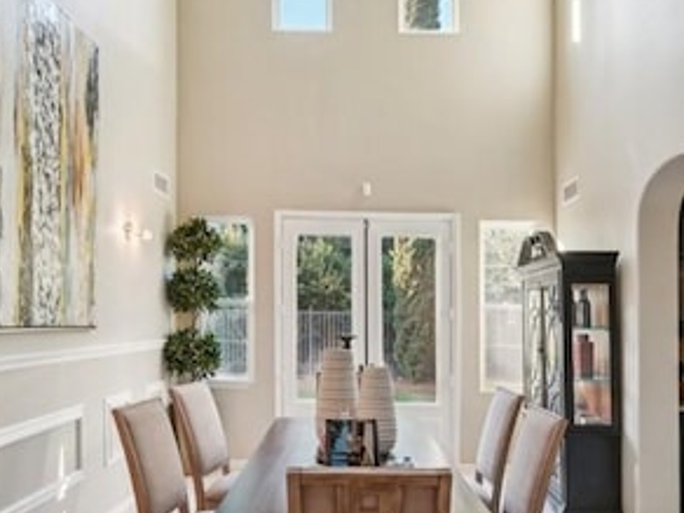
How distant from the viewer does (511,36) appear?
262 inches

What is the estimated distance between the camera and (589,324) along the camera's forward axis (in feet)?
15.5

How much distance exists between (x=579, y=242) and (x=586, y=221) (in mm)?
216

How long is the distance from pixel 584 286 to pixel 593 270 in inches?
5.1

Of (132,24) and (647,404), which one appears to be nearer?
(647,404)

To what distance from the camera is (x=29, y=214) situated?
3.56 metres

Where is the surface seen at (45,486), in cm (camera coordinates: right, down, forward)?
(-161, 126, 372)

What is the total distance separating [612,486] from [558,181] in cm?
294

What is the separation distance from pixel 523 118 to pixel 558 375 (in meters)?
2.83

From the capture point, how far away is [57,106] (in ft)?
13.0

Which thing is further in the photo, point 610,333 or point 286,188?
point 286,188

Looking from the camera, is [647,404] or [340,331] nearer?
[647,404]

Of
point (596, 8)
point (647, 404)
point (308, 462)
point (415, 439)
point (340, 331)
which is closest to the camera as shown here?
point (308, 462)

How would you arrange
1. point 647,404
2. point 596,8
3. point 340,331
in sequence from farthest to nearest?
point 340,331 > point 596,8 > point 647,404

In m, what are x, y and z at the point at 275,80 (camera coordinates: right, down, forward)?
(-0.61, -1.59, 6.68)

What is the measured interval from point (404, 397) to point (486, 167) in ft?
7.50

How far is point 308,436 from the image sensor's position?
3.57 metres

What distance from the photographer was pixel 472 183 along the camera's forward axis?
659 centimetres

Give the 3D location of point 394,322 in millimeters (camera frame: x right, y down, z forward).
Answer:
(504, 633, 6506)

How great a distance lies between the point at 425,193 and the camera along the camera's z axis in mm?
6594

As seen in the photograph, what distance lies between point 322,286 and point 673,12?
3.63 metres

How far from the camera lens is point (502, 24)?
668 centimetres

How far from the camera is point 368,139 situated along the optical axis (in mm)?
6638
